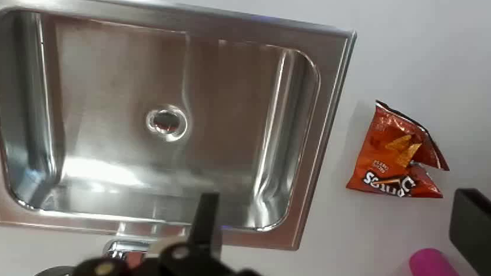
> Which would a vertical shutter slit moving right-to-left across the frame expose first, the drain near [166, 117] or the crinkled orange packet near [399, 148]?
the crinkled orange packet
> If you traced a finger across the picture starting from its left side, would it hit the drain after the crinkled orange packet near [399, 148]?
no
